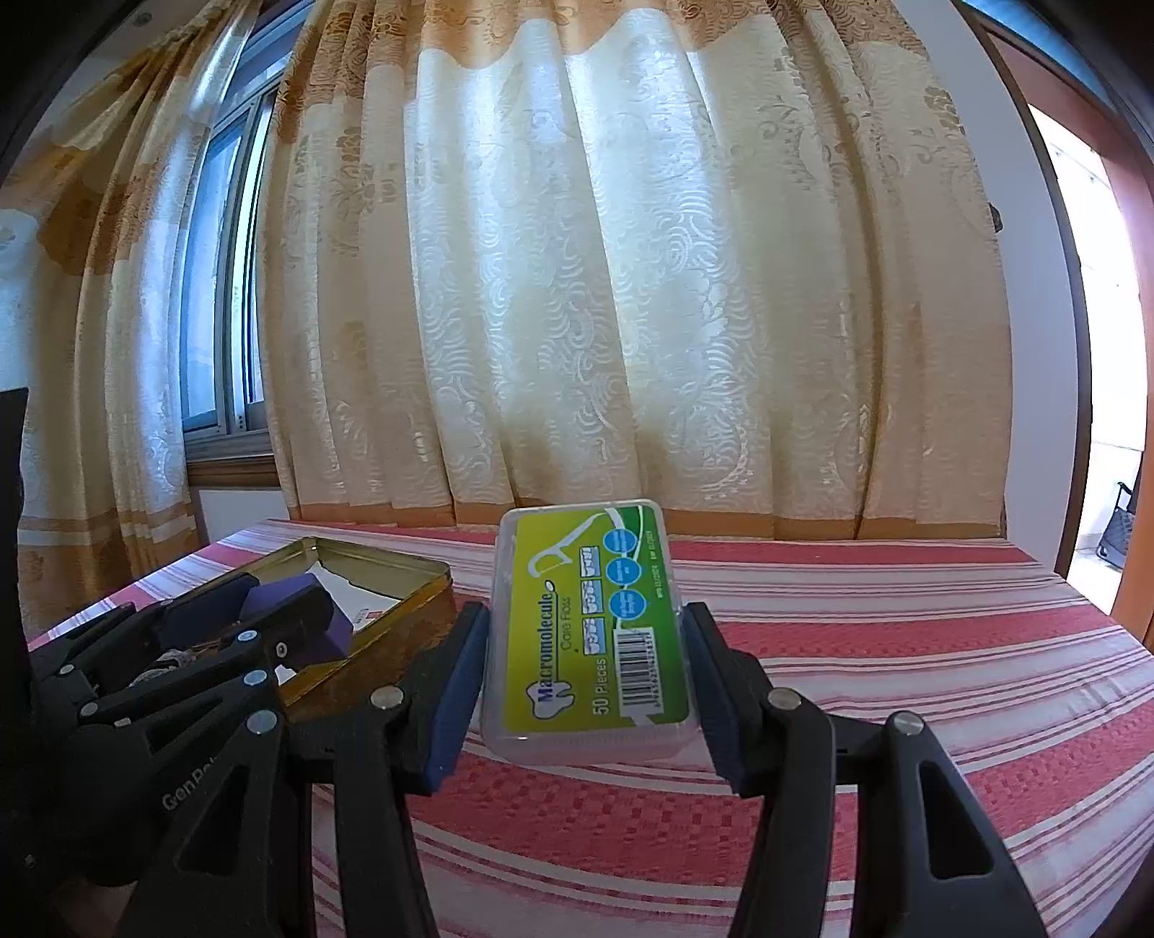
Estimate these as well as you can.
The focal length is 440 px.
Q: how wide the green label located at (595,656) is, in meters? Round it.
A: 0.04
